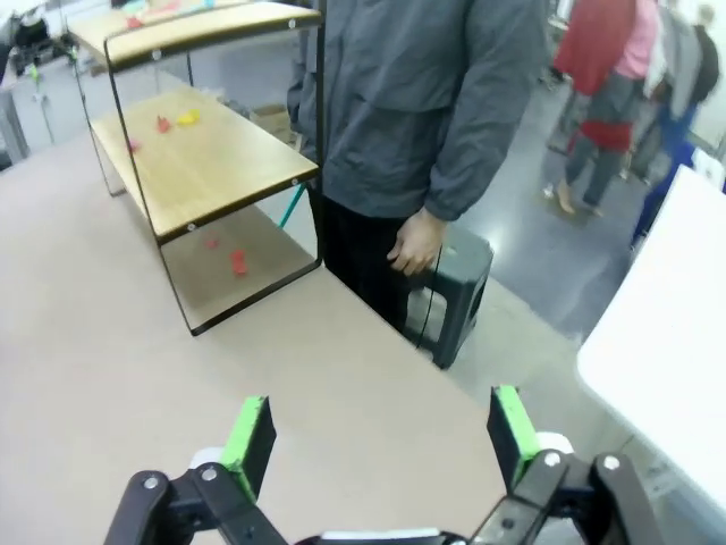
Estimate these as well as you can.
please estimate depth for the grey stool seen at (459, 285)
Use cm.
123.6 cm
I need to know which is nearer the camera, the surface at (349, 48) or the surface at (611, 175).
The surface at (349, 48)
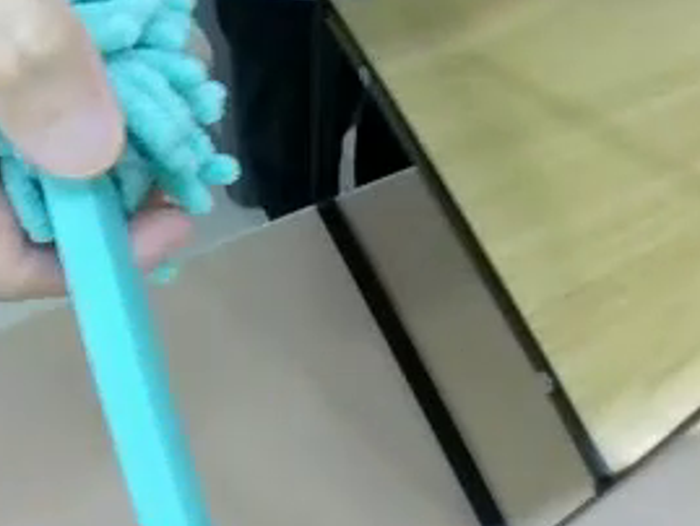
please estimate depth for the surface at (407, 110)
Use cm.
31.9 cm
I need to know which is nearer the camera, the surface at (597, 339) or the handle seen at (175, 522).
The handle seen at (175, 522)
